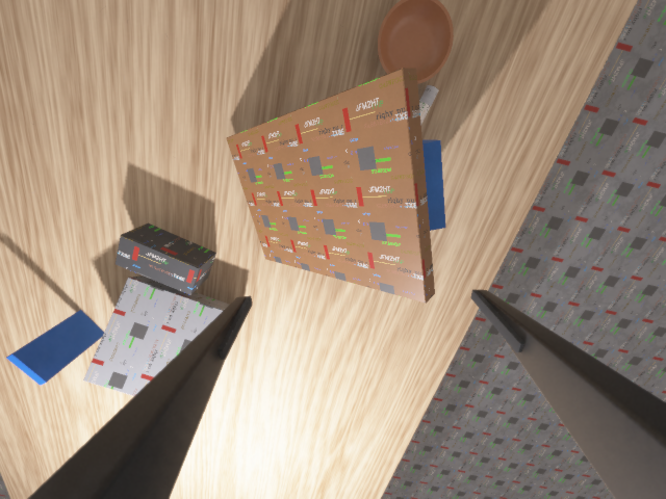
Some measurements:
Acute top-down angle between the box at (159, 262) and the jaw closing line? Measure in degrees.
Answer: 28
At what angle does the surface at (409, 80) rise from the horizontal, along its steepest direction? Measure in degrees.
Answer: 48
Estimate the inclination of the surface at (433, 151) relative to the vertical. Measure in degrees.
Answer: 90
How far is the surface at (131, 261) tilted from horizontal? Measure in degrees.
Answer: 0
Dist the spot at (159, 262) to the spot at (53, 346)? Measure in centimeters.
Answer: 22.8
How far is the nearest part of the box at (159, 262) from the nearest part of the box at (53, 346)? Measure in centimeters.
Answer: 17.3
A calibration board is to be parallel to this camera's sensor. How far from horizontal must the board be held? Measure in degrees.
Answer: 22
